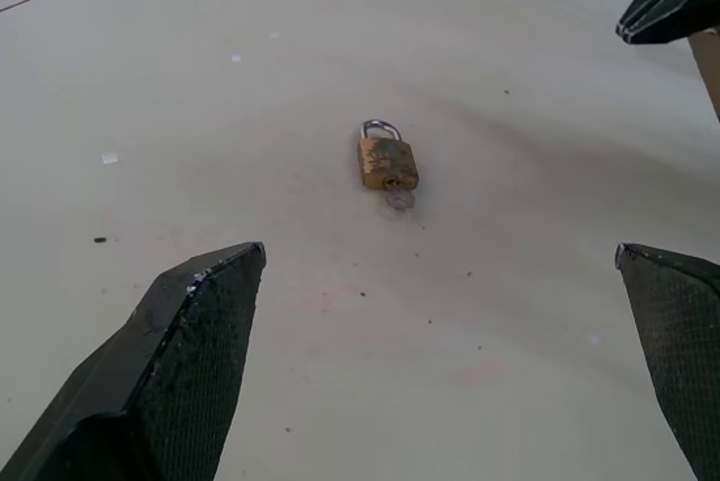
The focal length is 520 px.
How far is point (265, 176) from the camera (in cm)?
20.6
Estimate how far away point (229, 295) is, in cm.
8.4
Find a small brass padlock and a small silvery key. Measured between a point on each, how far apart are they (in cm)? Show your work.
Small brass padlock: at (388, 160), depth ≈ 21.9 cm
Small silvery key: at (399, 197), depth ≈ 21.8 cm
Difference in the image plane ≈ 1.6 cm
Depth difference = 21.9 − 21.8 = 0.1 cm
Total distance = √(difference in the image plane² + depth difference²) = √(1.6² + 0.1²) = 1.6 cm
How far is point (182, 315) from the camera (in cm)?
6.8
